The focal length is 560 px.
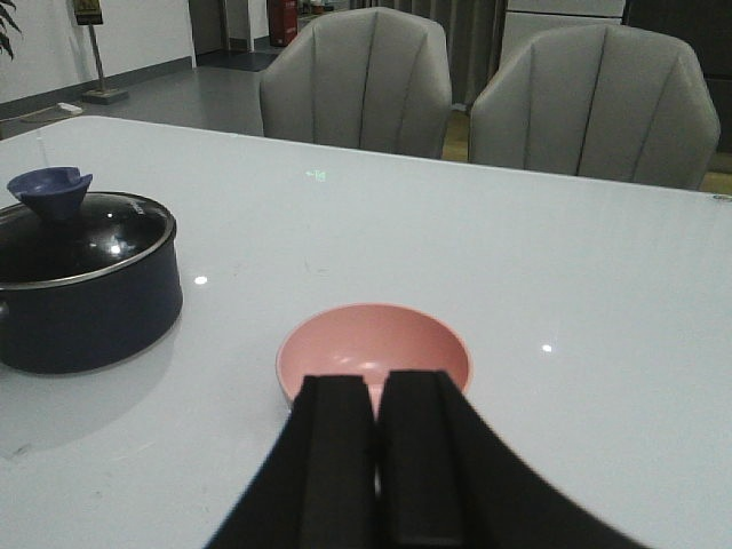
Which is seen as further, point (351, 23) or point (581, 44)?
point (351, 23)

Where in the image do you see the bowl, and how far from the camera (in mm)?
(372, 349), 442 mm

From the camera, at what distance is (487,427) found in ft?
0.31

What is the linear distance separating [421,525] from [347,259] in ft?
1.81

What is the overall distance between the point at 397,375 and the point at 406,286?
46.8 centimetres

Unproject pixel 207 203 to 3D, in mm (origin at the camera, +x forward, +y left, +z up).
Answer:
(755, 207, 78)

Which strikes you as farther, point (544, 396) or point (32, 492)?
point (544, 396)

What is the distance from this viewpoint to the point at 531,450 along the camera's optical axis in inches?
15.49

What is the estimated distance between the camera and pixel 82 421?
1.343 feet

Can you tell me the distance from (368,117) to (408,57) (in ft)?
0.57

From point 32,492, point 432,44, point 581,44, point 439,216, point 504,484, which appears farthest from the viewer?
point 432,44

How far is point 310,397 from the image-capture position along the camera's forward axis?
0.345ft

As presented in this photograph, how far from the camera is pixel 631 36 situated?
1.17 m

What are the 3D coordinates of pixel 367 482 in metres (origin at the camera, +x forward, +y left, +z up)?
(0.084, -0.001, -0.033)

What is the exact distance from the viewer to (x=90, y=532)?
0.33 meters

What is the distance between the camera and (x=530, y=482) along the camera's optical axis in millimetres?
79

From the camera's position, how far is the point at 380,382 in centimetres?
43.3

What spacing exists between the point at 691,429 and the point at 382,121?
3.579 feet
